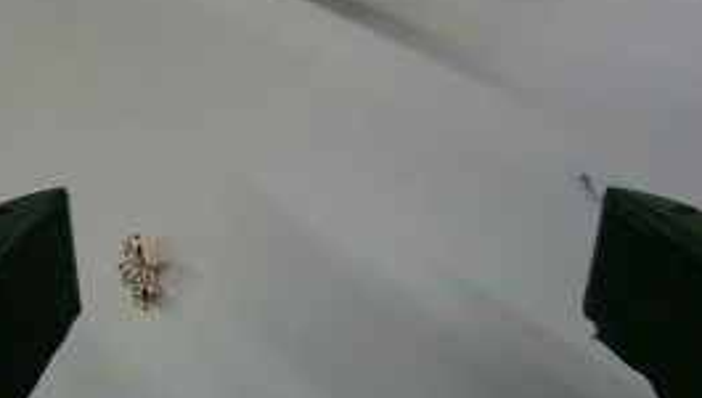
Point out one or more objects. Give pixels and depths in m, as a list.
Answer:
- earring (141, 269): 0.144 m

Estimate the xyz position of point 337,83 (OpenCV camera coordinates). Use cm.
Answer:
(-0.4, -3.5, 17.3)

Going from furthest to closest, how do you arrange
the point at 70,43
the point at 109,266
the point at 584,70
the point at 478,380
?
the point at 70,43 → the point at 584,70 → the point at 109,266 → the point at 478,380

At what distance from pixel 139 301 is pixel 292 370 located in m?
0.04

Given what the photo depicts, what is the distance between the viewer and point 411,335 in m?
0.13

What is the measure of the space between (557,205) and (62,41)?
6.80 inches

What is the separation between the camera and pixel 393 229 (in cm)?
14.7

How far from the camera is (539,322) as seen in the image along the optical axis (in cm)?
13.2

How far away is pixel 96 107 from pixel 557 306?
145 mm

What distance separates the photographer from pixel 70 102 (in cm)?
18.0

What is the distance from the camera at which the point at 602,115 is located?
0.16m

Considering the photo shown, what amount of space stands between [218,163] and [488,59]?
3.32 inches

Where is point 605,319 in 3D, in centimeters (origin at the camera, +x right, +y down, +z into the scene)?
(3.9, 1.8, 9.5)

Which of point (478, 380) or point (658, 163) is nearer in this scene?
point (478, 380)

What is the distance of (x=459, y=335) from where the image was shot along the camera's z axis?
0.432 feet

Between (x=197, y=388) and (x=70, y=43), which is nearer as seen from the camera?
(x=197, y=388)

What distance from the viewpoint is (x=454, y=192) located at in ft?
0.49

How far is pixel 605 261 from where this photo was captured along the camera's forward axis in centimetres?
9.3
